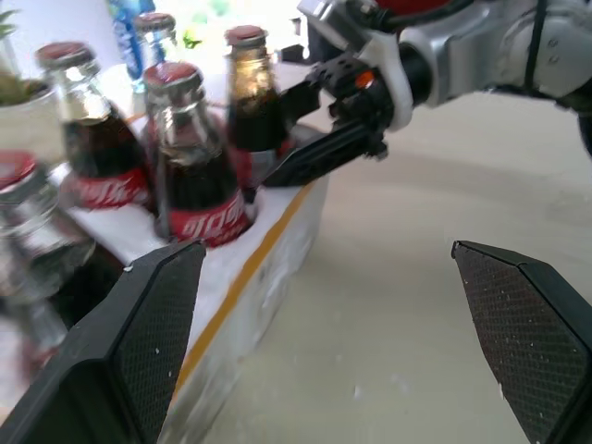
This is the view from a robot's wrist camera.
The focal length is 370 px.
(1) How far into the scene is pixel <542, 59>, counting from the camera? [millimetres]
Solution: 229 mm
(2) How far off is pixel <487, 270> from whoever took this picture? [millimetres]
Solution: 85 mm
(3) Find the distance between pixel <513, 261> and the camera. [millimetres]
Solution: 77 mm
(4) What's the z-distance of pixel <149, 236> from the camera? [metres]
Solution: 0.219 m
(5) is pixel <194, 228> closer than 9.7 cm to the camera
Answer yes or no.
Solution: no
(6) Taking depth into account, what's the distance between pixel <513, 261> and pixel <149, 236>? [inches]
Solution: 7.7 in
